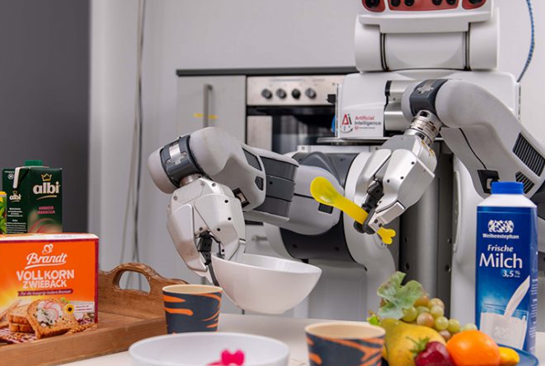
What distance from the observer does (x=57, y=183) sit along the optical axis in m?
1.05

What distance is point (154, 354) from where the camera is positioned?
66 cm

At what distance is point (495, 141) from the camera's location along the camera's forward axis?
1.15 m

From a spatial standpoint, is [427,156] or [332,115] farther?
[332,115]

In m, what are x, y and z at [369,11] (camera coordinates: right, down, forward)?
(0.22, -0.39, 1.55)

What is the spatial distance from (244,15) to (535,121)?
1.37m

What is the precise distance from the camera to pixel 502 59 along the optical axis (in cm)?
292

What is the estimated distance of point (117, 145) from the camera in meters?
3.28

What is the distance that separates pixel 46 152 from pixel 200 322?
2187 mm

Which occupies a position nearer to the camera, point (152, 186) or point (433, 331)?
point (433, 331)

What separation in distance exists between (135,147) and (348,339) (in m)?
2.76

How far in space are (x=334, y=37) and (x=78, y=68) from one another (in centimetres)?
118

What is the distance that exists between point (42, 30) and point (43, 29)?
0.05 ft

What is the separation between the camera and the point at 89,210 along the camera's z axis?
3.21m

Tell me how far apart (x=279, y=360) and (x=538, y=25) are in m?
2.69

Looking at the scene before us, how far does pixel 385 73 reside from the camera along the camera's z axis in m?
1.59

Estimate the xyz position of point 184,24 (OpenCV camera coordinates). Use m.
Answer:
(-0.42, -0.76, 3.21)

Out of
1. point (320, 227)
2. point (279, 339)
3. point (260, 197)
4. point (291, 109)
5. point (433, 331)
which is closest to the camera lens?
point (433, 331)

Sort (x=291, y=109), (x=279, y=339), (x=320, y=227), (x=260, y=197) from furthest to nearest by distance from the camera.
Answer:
1. (x=291, y=109)
2. (x=320, y=227)
3. (x=260, y=197)
4. (x=279, y=339)

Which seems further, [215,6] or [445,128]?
[215,6]

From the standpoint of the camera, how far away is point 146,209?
3250 millimetres

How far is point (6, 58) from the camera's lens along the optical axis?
2.55 meters

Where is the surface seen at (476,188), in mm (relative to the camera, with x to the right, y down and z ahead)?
(378, 11, 1270)
